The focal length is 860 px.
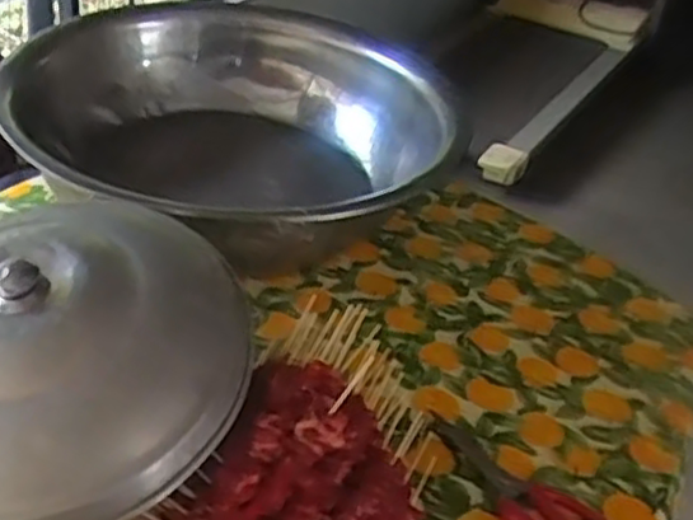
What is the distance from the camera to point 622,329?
3.671 feet

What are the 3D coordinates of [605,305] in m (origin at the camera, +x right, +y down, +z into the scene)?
(0.318, 0.056, 1.154)

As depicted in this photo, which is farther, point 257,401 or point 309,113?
point 309,113

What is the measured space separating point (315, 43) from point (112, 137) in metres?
0.358

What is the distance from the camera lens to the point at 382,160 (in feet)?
4.305

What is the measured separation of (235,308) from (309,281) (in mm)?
310

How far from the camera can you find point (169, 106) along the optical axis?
131.6 cm

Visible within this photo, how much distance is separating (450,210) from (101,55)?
1.849ft

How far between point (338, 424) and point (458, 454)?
0.221 metres

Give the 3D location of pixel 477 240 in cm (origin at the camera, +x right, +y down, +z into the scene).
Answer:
(17.6, -2.7, 123.9)

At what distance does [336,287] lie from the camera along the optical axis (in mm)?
1075

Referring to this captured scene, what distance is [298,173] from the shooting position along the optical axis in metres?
1.287

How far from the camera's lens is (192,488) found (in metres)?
0.718

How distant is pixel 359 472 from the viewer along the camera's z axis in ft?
2.444

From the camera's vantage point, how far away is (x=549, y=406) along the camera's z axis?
3.202 ft

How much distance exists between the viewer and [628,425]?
0.968 m

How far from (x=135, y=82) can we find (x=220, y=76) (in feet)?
0.431

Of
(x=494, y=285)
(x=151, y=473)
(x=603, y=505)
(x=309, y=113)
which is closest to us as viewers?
(x=151, y=473)

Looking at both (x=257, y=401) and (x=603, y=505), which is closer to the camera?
(x=257, y=401)

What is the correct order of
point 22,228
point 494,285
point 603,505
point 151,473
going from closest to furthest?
point 151,473 < point 22,228 < point 603,505 < point 494,285

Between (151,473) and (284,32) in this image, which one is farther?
(284,32)

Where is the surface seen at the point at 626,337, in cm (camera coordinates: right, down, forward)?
(32.8, 9.2, 110.9)

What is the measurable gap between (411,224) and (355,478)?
1.778 feet
